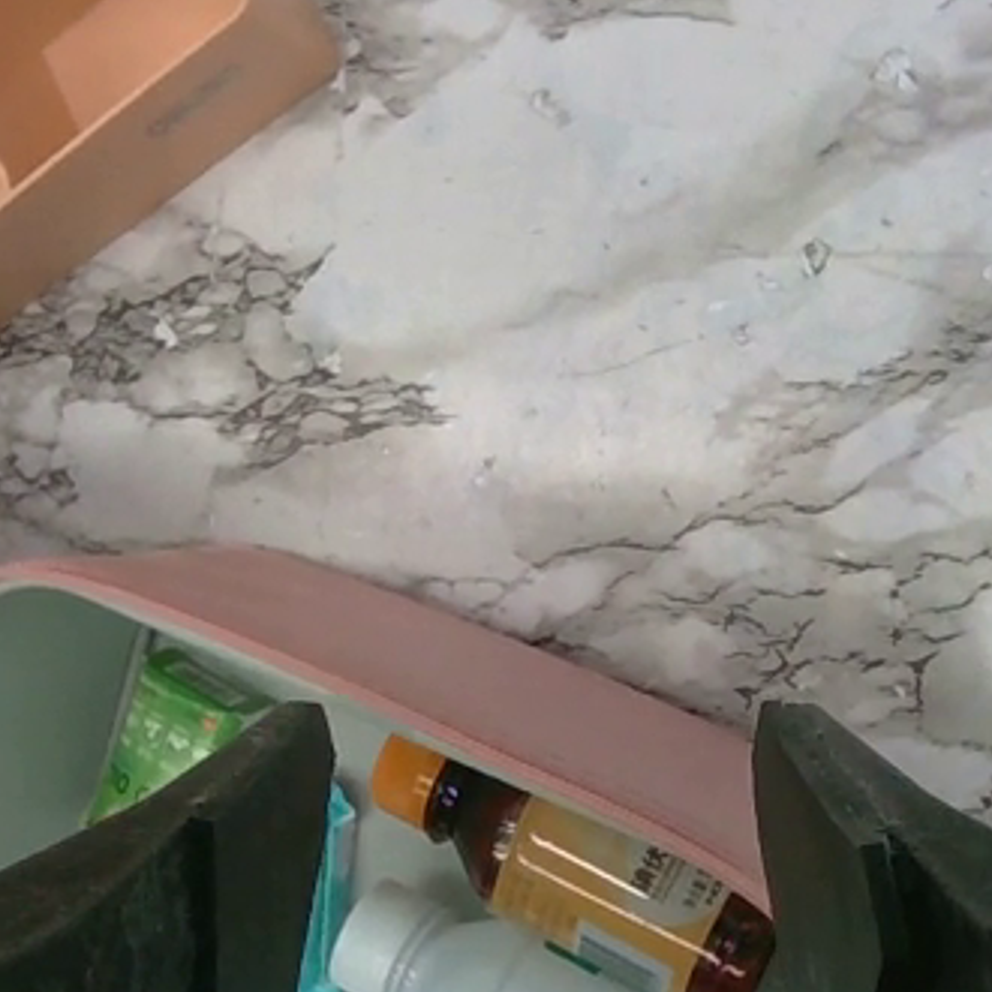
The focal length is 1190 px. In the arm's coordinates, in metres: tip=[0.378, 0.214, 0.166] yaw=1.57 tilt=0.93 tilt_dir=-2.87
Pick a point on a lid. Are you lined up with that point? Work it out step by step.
Lid: at (392, 921)
Where the gripper would land if lowered vertically: (761, 653)
Error right in the picture ≈ -0.085 m
Error up in the picture ≈ -0.064 m
Picture right, in the arm's axes = (cos(yaw), sin(yaw)) = (cos(1.57), sin(1.57)) = (0.001, 1.000)
Picture up, in the arm's axes = (-sin(yaw), cos(yaw)) = (-1.000, 0.001)
Move = error right × picture right + error up × picture up = -0.085 × (0.001, 1.000) + (-0.064) × (-1.000, 0.001) = (0.064, -0.085) m
Goal = tip + move = (0.378, 0.214) + (0.064, -0.085) = (0.442, 0.129) m
Distance to move = √(0.064² + (-0.085)²) = 0.106 m
Lined up (within 0.02 m)? 0.106 ≥ 0.02, so no
